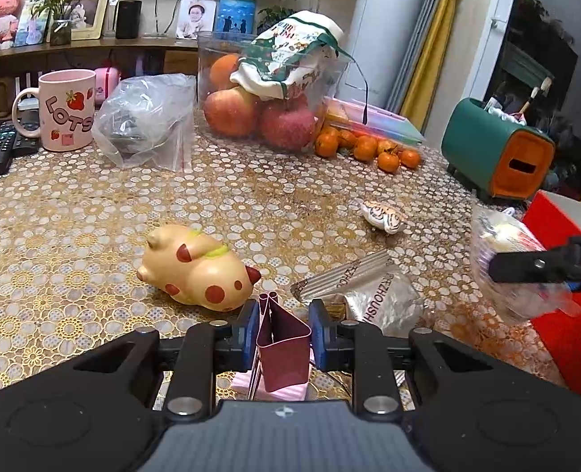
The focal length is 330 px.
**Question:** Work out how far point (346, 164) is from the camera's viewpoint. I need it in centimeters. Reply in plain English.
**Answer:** The distance from the camera to point (346, 164) is 48.3 cm.

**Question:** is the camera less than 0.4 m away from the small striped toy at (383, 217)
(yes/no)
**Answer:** yes

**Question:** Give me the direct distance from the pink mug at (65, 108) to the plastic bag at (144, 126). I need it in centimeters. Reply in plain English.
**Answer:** A string stretched from the pink mug at (65, 108) to the plastic bag at (144, 126) would measure 11.5 cm.

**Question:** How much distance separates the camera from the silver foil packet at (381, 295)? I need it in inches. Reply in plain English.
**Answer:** From the lens, the silver foil packet at (381, 295) is about 8.3 in away.

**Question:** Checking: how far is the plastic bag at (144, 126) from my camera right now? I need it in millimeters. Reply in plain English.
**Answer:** The estimated depth of the plastic bag at (144, 126) from the camera is 338 mm.

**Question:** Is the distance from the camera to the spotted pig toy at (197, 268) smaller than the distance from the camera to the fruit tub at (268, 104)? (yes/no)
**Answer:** yes

